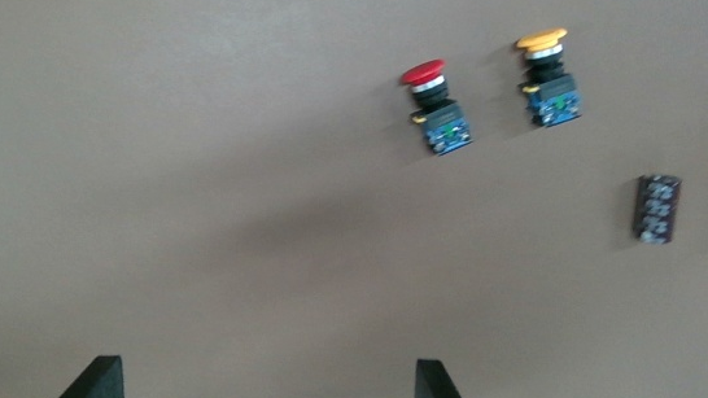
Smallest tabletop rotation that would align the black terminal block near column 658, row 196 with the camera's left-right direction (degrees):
88
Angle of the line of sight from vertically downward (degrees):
16
